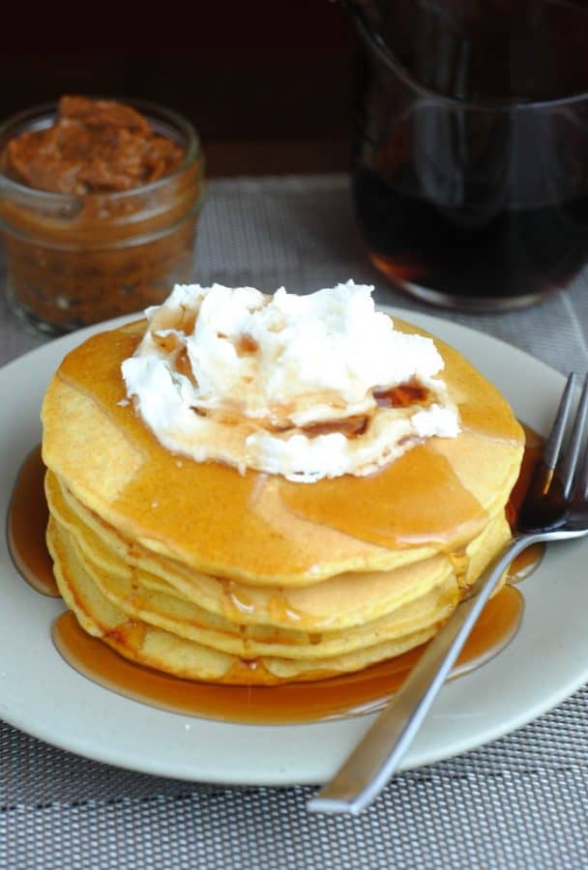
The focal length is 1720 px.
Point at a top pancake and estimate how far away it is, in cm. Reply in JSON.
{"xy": [271, 503], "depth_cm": 40.6}
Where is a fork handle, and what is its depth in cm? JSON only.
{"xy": [410, 701], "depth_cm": 39.3}
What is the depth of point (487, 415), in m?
0.444
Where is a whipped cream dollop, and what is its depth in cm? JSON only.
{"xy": [287, 380], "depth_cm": 42.1}
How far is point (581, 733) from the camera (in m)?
0.438
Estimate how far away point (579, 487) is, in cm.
46.7
